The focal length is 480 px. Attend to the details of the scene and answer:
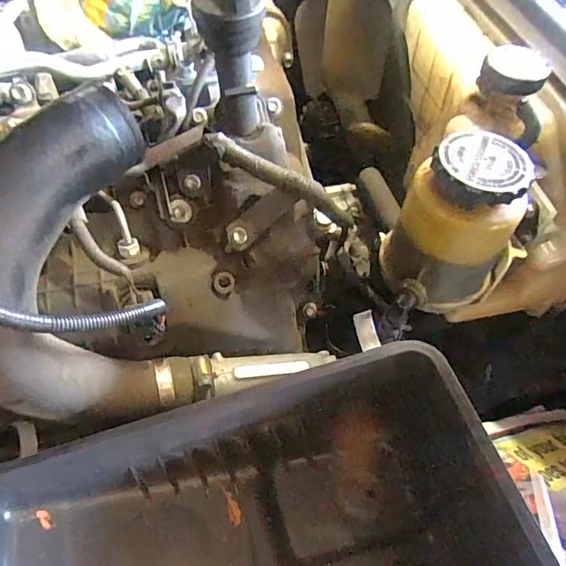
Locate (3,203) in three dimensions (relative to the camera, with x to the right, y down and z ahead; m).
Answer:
(-0.148, -0.041, 0.263)

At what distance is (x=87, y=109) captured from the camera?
0.937 feet

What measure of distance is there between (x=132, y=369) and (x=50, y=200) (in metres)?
0.144

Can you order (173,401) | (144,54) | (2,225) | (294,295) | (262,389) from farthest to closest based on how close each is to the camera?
(144,54) → (294,295) → (173,401) → (262,389) → (2,225)

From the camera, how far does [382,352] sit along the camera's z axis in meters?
0.307

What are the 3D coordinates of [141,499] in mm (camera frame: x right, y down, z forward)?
(-99, 152, 326)

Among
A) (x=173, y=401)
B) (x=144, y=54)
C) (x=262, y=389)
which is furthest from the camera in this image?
(x=144, y=54)

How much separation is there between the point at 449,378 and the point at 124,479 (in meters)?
0.228

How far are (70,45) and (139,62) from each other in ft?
0.273

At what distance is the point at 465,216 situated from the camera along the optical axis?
325 mm

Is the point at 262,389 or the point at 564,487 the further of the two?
the point at 564,487

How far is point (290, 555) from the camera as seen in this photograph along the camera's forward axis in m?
0.333

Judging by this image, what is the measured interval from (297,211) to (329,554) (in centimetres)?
27.3

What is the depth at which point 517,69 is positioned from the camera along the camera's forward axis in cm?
39.2

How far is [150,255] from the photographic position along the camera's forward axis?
43.2 centimetres

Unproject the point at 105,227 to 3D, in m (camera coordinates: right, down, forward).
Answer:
(-0.157, -0.047, 0.437)

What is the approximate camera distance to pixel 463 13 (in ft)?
1.606

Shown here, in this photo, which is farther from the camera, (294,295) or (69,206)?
(294,295)

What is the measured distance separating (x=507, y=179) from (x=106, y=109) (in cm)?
25.0

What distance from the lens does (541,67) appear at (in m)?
0.387

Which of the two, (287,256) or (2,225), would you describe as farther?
(287,256)

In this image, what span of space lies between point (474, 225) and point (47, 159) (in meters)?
0.264

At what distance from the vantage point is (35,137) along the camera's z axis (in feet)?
0.889
